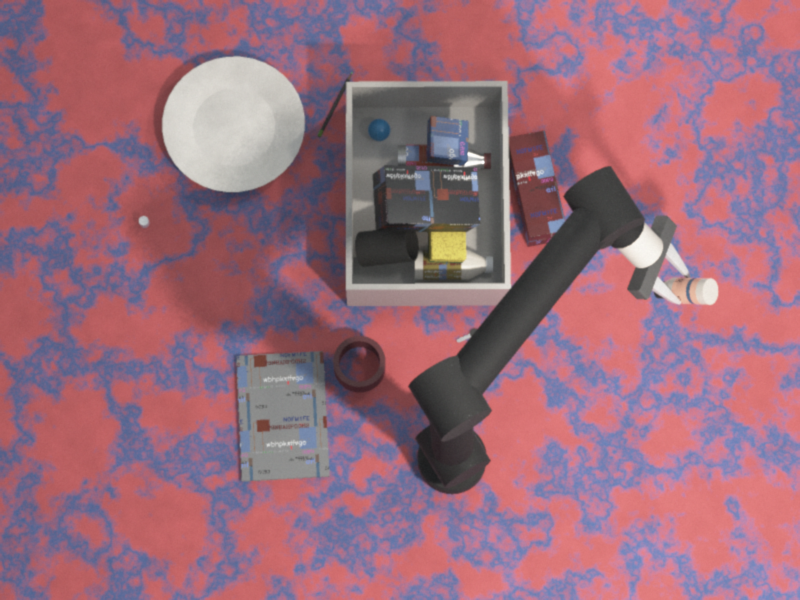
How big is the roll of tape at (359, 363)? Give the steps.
True span: about 10.4 cm
Opposite edges: (359, 336), (359, 392)
Span in pixels = 392 - 336 = 56 px
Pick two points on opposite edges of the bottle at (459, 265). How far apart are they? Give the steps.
True span: about 14.4 cm
Opposite edges: (415, 265), (492, 265)
Span in pixels = 492 - 415 = 77 px
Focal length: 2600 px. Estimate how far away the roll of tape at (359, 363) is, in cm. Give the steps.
Depth = focal length * true span / span in pixels = 2600 * 10.4 / 56 = 482.9 cm
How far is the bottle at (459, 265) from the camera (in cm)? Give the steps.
Depth = focal length * true span / span in pixels = 2600 * 14.4 / 77 = 486.2 cm
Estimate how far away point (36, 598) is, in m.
4.71
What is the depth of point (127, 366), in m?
4.81
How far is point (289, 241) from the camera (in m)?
4.88
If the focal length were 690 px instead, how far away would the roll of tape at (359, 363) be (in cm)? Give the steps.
Depth = focal length * true span / span in pixels = 690 * 10.4 / 56 = 128.1 cm
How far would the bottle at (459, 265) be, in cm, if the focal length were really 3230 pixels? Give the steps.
Depth = focal length * true span / span in pixels = 3230 * 14.4 / 77 = 604.1 cm
